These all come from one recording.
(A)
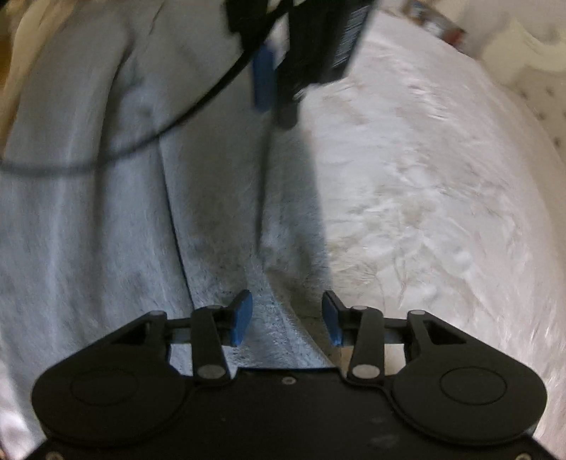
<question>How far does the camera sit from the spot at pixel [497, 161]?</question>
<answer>Close to 0.426 m.</answer>
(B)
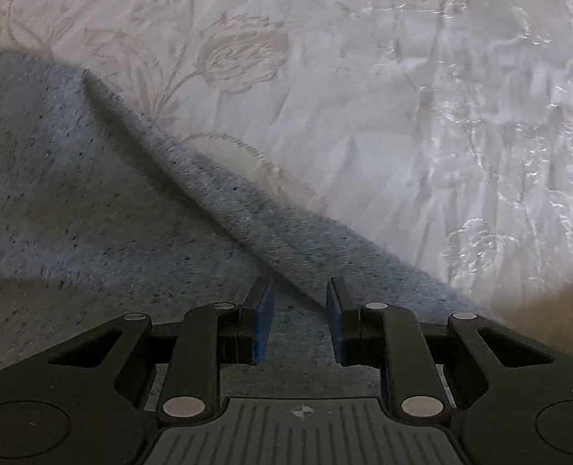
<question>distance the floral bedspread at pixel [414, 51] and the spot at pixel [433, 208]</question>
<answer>Roughly 0.104 m in a straight line.</answer>
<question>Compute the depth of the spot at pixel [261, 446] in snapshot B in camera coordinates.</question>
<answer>Roughly 0.055 m from the viewpoint.</answer>
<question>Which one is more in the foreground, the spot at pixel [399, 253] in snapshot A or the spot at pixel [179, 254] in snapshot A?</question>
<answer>The closer one is the spot at pixel [179, 254] in snapshot A.</answer>
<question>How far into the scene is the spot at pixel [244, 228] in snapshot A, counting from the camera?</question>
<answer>The camera is 0.187 m from the spot at pixel [244, 228] in snapshot A.</answer>
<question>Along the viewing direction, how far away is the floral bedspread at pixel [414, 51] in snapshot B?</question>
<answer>Maybe 0.234 m.</answer>
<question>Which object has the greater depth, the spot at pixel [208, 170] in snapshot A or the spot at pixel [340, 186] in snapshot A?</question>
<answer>That's the spot at pixel [340, 186] in snapshot A.</answer>
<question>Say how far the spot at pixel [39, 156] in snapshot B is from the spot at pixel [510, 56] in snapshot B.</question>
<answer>My estimate is 0.322 m.</answer>
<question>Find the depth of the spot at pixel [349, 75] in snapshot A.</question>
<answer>0.329 m, roughly.</answer>
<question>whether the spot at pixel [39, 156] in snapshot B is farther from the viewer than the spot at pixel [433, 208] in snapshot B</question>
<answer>No</answer>
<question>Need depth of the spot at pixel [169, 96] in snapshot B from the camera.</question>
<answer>It's roughly 0.205 m from the lens.</answer>
